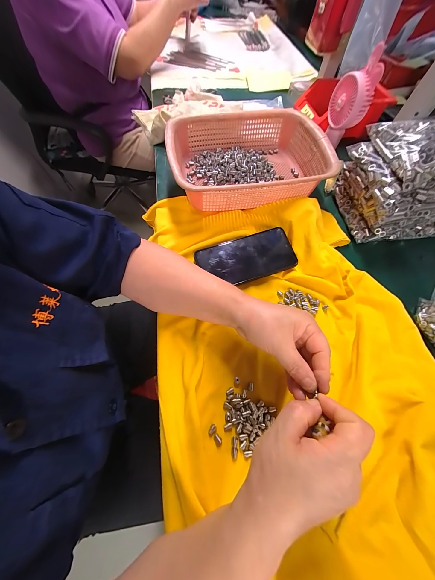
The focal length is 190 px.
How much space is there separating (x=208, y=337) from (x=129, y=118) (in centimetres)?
95.9

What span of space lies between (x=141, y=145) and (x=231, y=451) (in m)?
1.08

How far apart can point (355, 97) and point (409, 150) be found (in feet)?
0.51

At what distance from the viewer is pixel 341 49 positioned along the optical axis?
1.444ft

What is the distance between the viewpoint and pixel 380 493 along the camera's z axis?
0.22 m

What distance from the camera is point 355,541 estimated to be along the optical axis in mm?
202

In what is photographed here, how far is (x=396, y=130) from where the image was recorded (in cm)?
29.3

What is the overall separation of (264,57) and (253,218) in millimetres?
893

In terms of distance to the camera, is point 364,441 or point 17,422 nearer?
point 364,441

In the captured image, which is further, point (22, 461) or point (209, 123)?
point (209, 123)

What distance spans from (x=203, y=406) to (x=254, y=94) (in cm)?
81.1

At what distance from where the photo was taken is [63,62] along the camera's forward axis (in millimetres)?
608

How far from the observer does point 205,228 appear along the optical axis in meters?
0.36

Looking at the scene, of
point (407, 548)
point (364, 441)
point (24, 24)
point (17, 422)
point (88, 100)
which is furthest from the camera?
point (88, 100)

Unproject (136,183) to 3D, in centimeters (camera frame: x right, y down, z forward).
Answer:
(-55.0, -72.2, 131.9)

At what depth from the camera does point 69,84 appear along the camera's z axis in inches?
25.99

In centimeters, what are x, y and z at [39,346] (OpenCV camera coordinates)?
(-15.5, 4.9, 17.0)

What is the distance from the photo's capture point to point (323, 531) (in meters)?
0.20

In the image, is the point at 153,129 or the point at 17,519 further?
the point at 153,129

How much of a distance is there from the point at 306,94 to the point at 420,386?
65.9 cm

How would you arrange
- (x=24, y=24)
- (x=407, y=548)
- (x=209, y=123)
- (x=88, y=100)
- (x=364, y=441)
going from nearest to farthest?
1. (x=364, y=441)
2. (x=407, y=548)
3. (x=209, y=123)
4. (x=24, y=24)
5. (x=88, y=100)

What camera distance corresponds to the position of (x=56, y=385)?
0.18 m

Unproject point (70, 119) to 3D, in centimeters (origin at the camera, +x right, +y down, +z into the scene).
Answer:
(-55.5, -64.5, 73.6)
